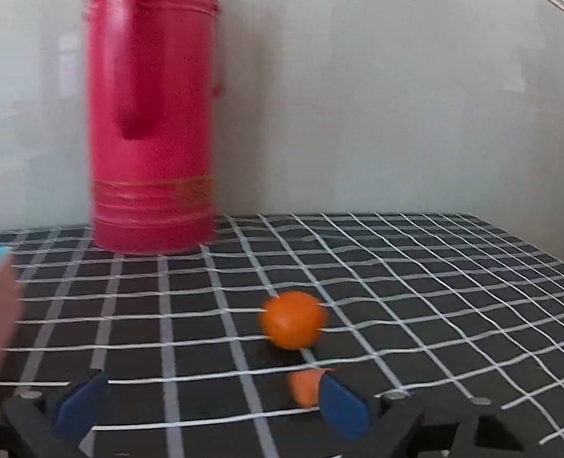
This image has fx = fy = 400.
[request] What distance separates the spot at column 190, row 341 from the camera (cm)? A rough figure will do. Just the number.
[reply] 26
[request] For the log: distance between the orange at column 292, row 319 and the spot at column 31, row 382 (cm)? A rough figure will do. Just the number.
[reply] 17
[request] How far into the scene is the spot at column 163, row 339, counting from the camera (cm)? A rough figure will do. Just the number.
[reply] 26
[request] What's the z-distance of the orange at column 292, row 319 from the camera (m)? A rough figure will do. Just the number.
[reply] 0.24
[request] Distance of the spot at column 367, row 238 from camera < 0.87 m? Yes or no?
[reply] Yes
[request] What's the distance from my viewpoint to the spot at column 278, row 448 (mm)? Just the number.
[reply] 174
